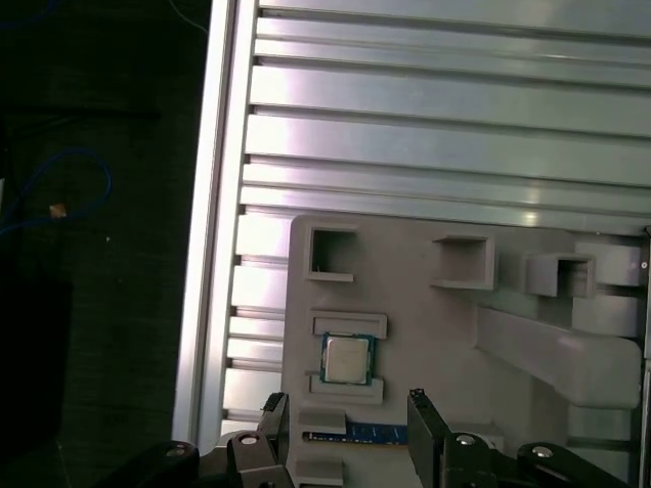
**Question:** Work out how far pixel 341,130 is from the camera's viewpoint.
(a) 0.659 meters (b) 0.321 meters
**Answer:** b

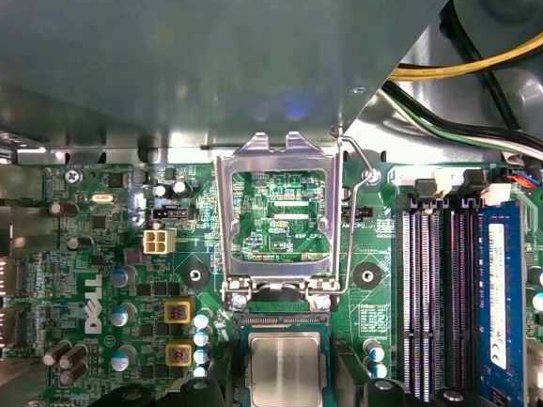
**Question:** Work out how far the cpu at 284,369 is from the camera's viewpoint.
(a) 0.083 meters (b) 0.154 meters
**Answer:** b

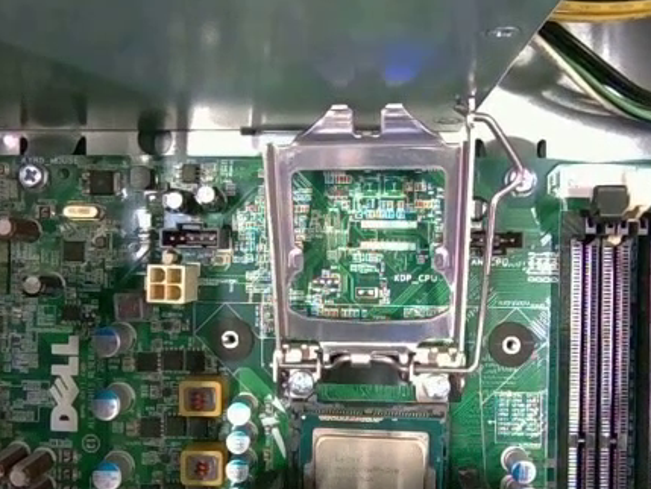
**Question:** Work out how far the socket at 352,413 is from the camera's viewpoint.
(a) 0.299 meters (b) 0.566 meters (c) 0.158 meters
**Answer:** c

